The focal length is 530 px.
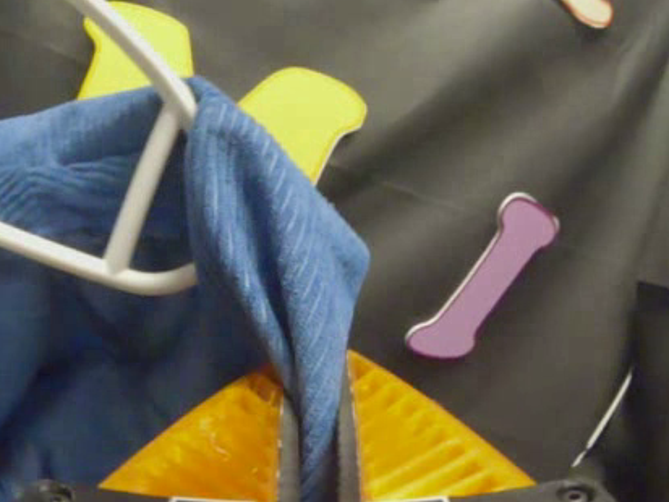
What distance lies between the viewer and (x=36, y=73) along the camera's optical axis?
1.539 ft

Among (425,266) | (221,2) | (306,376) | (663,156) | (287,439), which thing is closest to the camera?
(287,439)

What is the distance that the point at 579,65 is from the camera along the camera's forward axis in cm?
72.5

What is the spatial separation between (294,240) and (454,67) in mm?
607

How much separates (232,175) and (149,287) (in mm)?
43

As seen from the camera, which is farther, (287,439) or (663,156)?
(663,156)

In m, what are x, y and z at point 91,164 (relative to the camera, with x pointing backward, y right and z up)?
(-0.141, -0.072, 0.027)

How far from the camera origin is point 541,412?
816 millimetres

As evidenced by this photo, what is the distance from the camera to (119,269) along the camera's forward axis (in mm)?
136

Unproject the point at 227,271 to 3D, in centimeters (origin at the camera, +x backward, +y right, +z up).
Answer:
(-12.9, -2.6, -0.6)

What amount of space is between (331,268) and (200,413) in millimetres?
56

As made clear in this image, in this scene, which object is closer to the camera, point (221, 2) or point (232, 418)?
point (232, 418)

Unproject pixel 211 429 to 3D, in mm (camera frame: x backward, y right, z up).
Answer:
(-107, -26, -46)

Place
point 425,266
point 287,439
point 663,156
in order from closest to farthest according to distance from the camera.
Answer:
point 287,439, point 425,266, point 663,156

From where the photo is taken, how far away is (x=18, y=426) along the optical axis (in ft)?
0.56

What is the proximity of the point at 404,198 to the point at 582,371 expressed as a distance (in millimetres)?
508

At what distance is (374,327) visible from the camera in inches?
26.91

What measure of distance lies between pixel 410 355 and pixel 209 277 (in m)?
0.61

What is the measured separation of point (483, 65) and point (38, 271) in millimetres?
667

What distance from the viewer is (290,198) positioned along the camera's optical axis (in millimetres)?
132

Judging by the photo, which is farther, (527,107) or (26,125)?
(527,107)

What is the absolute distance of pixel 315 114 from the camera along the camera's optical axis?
590mm

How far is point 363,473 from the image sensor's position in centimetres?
9.2
